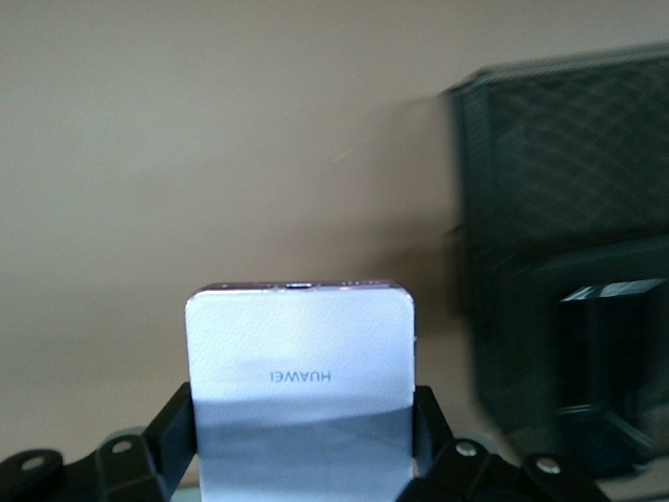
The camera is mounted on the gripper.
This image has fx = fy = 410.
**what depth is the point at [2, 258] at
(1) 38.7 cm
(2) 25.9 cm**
(1) 38.7 cm

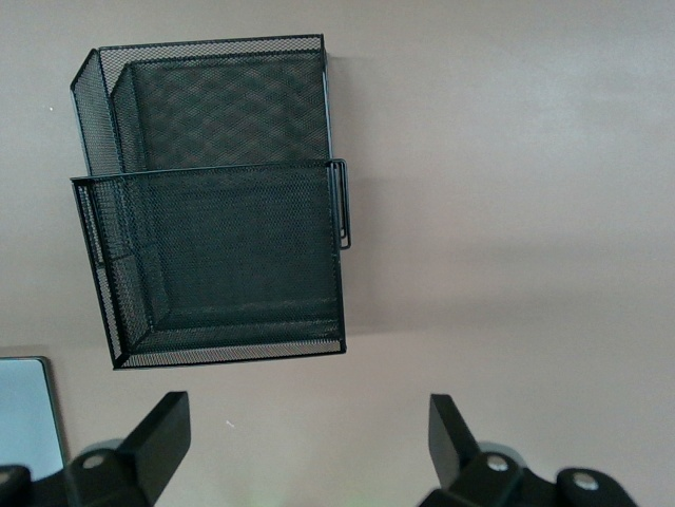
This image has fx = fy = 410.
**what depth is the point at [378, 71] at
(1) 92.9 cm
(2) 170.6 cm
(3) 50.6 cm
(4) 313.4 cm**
(3) 50.6 cm

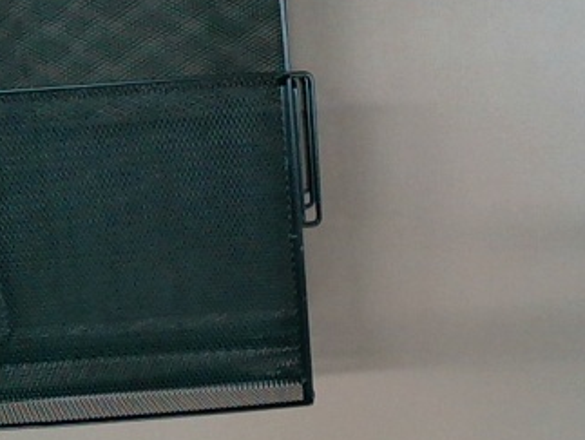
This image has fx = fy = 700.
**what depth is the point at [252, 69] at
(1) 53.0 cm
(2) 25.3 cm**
(1) 53.0 cm

